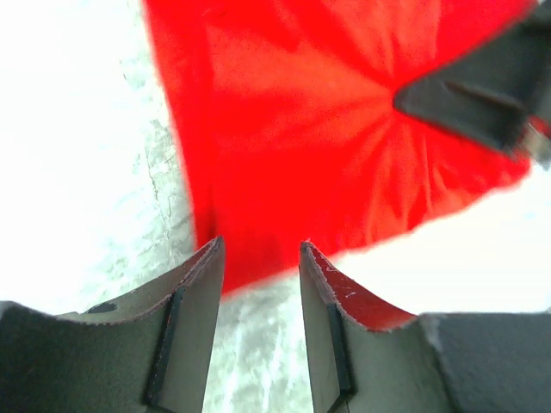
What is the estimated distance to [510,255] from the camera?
35.3cm

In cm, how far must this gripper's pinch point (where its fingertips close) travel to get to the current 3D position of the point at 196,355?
5.8

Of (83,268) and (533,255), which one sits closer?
(83,268)

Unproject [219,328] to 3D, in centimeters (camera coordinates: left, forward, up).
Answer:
(3.4, 20.9, -7.4)

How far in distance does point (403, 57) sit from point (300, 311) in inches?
7.49

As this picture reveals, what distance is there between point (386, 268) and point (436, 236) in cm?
6.3

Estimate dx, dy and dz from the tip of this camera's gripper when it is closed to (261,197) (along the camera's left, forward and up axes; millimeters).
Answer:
(2, 52, 24)

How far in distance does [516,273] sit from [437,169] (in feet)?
0.629

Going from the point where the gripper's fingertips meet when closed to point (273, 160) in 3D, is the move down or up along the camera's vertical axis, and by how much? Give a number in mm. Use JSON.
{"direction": "up", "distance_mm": 47}

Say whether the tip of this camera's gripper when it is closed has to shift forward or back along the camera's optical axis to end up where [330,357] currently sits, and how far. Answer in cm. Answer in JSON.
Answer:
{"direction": "back", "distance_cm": 8.0}

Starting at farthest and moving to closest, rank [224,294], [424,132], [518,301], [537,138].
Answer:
[518,301], [424,132], [224,294], [537,138]

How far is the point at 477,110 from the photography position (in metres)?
0.191

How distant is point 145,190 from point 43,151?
50 millimetres

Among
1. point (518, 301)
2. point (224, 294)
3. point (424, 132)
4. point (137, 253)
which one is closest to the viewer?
point (137, 253)

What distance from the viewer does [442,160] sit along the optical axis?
266 mm

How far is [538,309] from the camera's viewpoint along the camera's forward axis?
1.264 ft

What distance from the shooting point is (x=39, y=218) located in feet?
0.535

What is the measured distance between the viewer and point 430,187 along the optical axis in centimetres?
26.3

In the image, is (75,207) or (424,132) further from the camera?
(424,132)

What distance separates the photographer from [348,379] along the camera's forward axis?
60mm

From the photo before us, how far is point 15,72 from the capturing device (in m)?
0.156

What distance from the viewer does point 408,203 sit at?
0.253 m

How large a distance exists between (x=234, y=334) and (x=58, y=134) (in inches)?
5.92

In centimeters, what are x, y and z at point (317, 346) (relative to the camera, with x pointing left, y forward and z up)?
(-1.2, 9.0, -3.7)

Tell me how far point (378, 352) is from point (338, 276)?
0.054m

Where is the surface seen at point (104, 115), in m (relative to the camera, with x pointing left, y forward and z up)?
(0.088, 0.173, 0.048)

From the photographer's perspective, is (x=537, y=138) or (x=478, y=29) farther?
(x=478, y=29)
